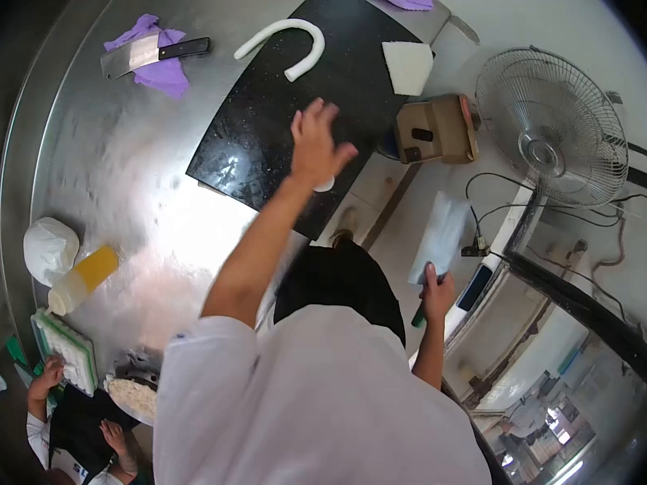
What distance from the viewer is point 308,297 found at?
1.930 ft

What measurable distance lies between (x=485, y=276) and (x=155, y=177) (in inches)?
38.22

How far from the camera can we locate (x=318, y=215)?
50.0cm

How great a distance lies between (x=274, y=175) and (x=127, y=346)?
706 millimetres

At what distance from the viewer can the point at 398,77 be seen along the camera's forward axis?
1.406ft

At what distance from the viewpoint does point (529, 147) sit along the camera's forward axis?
0.44m

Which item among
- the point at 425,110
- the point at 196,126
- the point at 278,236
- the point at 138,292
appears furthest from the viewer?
the point at 425,110

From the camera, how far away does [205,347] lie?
22.0 cm

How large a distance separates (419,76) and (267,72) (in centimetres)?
32.3

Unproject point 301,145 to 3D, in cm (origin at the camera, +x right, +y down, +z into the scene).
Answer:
(-3.9, -17.6, 42.6)

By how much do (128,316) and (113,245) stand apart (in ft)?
0.73

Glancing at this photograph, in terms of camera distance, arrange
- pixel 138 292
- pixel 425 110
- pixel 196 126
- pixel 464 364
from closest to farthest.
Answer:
pixel 196 126 → pixel 138 292 → pixel 464 364 → pixel 425 110

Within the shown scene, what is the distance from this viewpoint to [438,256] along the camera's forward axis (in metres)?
0.48

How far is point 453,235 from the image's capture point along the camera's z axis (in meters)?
0.47

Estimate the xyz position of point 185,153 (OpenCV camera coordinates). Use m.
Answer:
(-0.278, -0.184, 0.427)

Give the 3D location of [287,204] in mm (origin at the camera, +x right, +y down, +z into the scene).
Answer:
(-55, -59, 381)

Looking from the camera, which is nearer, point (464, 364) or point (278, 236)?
point (278, 236)

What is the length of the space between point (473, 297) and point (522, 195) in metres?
0.41

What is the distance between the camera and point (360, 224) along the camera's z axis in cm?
141.3

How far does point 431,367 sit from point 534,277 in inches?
17.58

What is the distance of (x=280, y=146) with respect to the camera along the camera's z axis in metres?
0.44

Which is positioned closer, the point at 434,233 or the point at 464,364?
the point at 434,233
